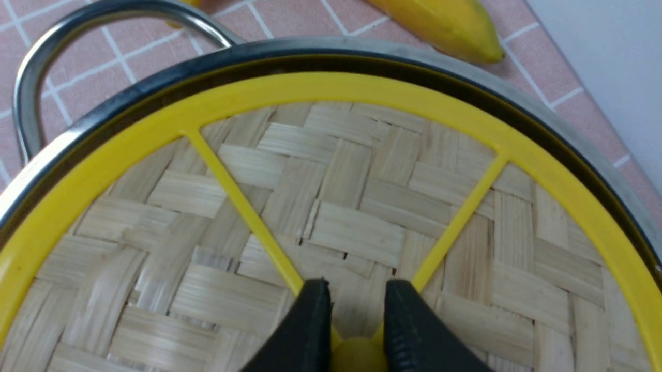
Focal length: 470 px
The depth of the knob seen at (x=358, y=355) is 11.2 cm.
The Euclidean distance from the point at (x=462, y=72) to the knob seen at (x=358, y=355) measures 13.2 cm.
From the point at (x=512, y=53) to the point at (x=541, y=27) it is 3.6 cm.
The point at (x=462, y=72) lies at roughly 19.7 cm from the camera.
